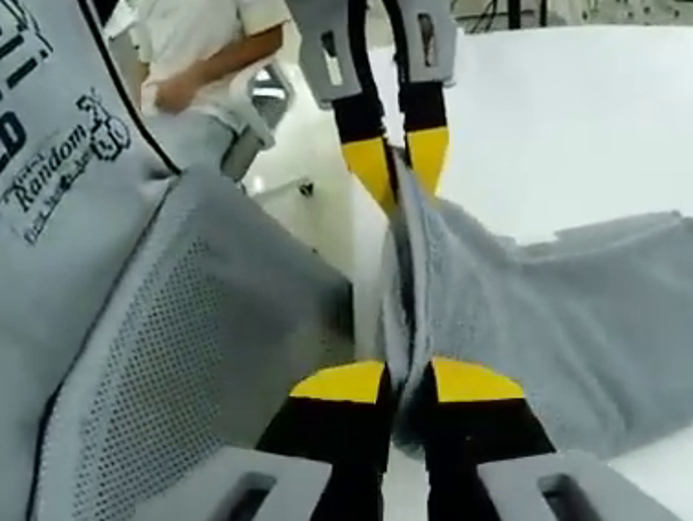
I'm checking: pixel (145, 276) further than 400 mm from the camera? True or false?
false
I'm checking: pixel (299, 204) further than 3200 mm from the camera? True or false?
false
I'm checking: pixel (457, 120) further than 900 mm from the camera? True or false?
false
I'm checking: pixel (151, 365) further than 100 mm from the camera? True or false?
true
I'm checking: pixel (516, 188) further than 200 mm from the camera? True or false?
true
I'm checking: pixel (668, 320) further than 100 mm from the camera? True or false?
true
